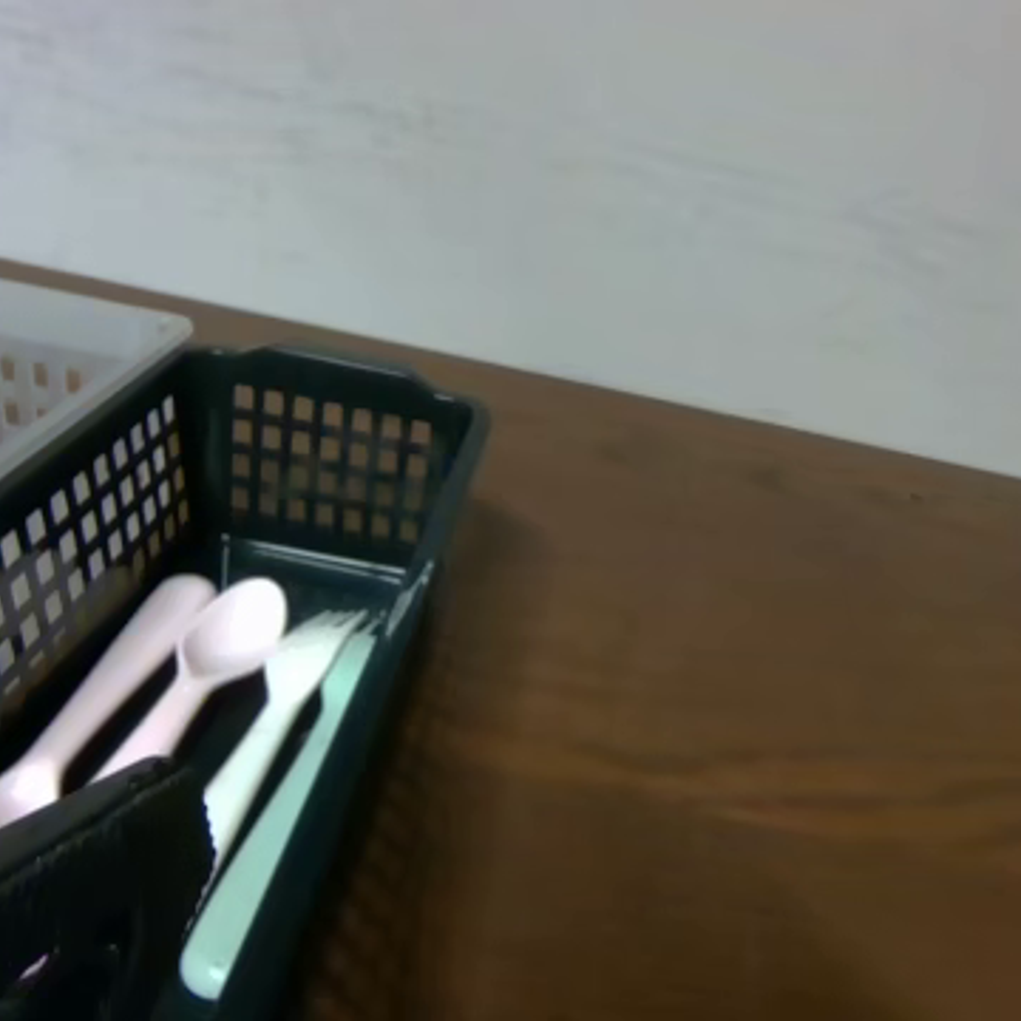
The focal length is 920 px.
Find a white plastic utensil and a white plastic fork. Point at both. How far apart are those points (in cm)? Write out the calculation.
White plastic utensil: at (236, 628), depth ≈ 32.0 cm
White plastic fork: at (302, 662), depth ≈ 31.3 cm
Gap in the image plane ≈ 2.8 cm
Depth gap = 32.0 - 31.3 = 0.7 cm
Distance = √(gap in the image plane² + depth gap²) = √(2.8² + 0.7²) = 2.9 cm
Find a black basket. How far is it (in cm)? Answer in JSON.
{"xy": [270, 463], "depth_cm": 37.3}
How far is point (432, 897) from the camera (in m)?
0.271
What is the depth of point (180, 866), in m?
0.095
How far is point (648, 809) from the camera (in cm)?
31.6
